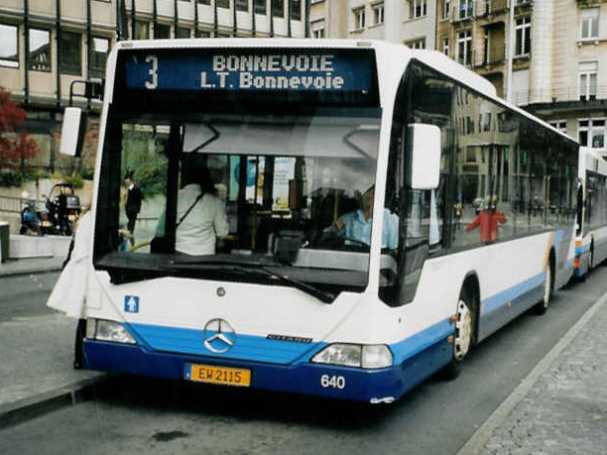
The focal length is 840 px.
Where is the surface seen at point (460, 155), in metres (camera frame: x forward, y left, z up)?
(7.58, -1.43, 0.66)

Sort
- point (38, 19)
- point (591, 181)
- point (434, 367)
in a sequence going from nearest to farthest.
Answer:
point (434, 367)
point (591, 181)
point (38, 19)

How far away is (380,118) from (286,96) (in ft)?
2.30

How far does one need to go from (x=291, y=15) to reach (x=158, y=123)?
160 ft

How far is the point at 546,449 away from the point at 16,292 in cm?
1079

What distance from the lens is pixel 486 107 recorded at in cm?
838

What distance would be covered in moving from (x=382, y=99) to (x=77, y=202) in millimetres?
23853

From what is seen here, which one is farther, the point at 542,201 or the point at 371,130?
the point at 542,201

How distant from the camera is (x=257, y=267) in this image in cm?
591

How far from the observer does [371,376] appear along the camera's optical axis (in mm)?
5648

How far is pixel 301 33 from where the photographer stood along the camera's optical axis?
5537cm

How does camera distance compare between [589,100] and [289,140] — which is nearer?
[289,140]

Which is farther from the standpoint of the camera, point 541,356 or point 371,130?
point 541,356

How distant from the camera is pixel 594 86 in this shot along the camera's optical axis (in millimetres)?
51313

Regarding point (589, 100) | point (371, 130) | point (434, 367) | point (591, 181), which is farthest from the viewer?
point (589, 100)

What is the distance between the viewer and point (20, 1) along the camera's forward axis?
39913 mm

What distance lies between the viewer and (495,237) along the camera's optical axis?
29.5 ft

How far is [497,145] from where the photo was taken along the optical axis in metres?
8.95

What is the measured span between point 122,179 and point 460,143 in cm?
304

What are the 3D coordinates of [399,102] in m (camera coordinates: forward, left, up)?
(5.86, -0.67, 0.88)

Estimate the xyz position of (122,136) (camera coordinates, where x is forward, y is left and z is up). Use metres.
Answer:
(6.39, 1.37, 0.69)

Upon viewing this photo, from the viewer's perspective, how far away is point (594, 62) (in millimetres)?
51191

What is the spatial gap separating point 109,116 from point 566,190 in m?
10.0
